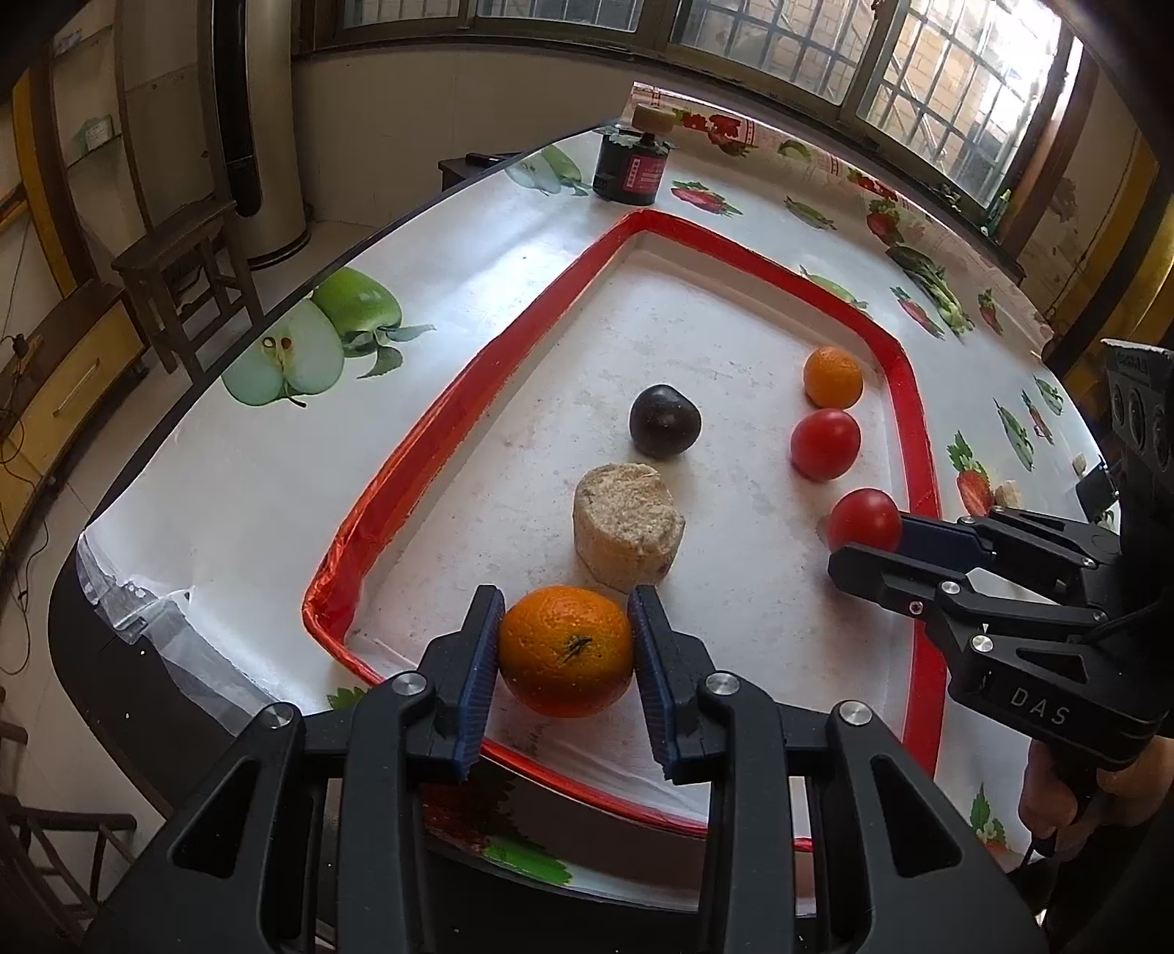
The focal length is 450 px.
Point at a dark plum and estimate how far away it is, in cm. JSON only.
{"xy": [662, 422], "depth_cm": 16.3}
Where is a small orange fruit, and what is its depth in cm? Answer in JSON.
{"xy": [564, 641], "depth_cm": 9.9}
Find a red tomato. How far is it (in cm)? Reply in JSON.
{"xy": [825, 442], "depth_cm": 16.7}
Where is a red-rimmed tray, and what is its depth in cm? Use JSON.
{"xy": [454, 422], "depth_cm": 14.8}
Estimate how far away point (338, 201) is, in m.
1.516
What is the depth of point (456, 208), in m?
0.242
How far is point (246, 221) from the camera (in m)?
1.220
